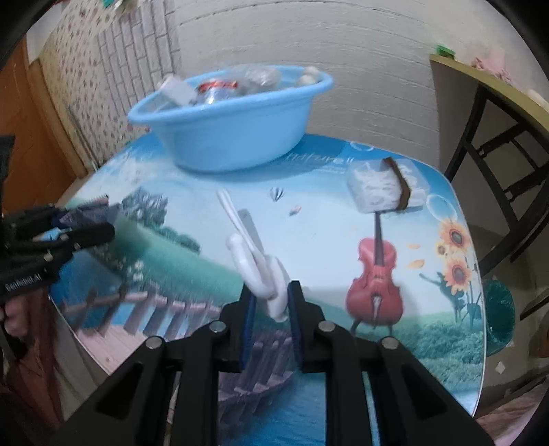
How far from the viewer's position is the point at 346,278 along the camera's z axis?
0.145 metres

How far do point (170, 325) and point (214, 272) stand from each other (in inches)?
2.07

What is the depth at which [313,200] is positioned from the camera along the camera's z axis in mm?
197

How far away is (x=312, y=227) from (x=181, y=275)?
114 millimetres

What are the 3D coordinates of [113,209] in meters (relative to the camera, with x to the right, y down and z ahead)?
(-0.155, -0.022, 0.163)

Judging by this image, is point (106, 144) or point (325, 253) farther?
point (106, 144)

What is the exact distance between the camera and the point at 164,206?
204mm

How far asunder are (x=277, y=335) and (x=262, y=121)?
0.553 feet

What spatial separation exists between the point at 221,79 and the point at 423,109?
0.701 m

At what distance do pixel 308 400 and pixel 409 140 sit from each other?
2.716ft

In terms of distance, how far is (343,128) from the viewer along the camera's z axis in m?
0.675

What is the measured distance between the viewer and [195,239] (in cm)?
17.4

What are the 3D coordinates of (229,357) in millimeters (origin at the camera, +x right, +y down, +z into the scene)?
(-15, 45, 64)

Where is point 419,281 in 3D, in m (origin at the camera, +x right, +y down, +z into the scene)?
(0.119, 0.041, 0.136)

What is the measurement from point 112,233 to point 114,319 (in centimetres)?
7.3

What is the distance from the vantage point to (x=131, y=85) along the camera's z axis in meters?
0.688

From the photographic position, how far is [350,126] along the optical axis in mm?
660

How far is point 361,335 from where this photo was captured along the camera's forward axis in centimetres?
11.8

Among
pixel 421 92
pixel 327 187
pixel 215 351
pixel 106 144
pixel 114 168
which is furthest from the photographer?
pixel 106 144

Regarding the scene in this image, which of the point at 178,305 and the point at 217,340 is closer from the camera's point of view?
the point at 217,340

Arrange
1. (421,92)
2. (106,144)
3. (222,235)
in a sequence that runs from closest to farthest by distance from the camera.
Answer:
(222,235) → (421,92) → (106,144)

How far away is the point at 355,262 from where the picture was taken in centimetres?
15.3

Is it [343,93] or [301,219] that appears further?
[343,93]
